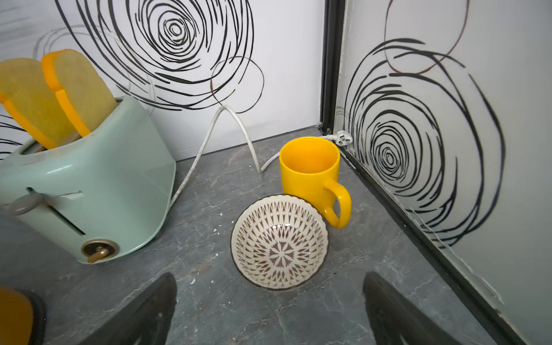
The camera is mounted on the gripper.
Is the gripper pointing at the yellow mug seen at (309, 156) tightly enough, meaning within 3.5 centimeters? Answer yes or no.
No.

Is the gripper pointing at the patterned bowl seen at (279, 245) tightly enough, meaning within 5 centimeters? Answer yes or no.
No.

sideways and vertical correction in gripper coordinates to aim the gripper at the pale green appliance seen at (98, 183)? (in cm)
The in-plane displacement from the gripper axis to the pale green appliance seen at (98, 183) amounts to 20.3 centimeters to the left and 2.5 centimeters down.

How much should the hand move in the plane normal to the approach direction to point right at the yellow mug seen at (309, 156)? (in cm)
To center the yellow mug seen at (309, 156) on the tool axis, the gripper moves 5.7 centimeters to the right and 2.4 centimeters down.

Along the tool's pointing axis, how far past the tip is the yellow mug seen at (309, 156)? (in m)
0.210 meters.

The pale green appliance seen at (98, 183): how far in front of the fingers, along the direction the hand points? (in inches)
Approximately 5.2 inches.

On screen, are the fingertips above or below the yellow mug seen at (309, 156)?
The fingertips appear below the yellow mug seen at (309, 156) in the picture.

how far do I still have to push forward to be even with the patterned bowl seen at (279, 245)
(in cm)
Around 13.1 centimeters to go.

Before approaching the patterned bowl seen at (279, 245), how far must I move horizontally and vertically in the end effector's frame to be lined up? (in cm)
Aligning the claw with the patterned bowl seen at (279, 245) in gripper coordinates takes 1.0 centimeters to the right and 11.3 centimeters down.

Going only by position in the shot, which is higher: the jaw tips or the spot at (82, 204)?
The spot at (82, 204) is higher in the shot.

